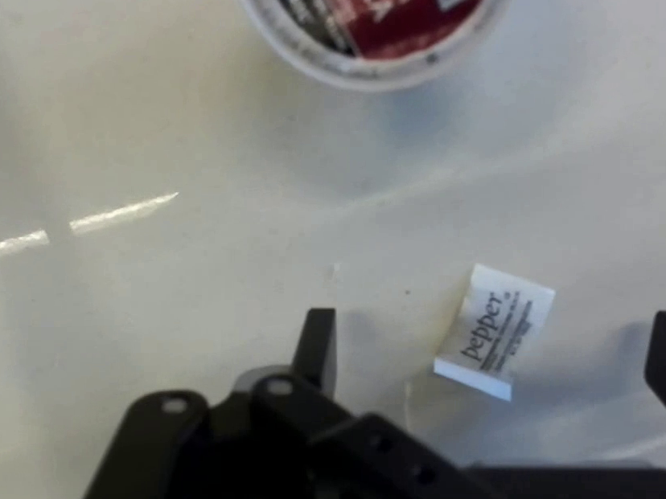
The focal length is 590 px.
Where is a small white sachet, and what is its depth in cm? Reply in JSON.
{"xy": [506, 306], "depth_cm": 17.0}
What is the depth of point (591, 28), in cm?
14.6
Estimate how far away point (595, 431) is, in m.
0.187
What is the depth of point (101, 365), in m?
0.173
